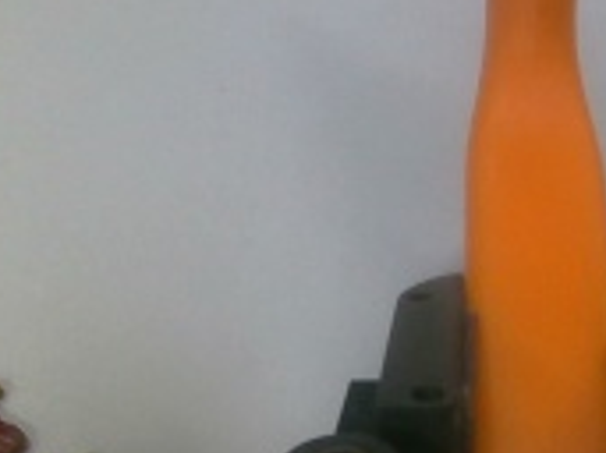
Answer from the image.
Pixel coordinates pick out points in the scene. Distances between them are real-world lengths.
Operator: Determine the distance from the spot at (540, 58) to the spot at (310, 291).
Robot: That's roughly 10.4 cm.
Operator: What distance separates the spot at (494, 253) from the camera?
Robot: The spot at (494, 253) sits about 8.4 cm away.
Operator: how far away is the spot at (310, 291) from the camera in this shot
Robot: Maybe 18.6 cm.
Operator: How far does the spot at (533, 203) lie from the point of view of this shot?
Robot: Somewhere near 8.4 cm.
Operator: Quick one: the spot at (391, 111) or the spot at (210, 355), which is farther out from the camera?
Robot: the spot at (391, 111)
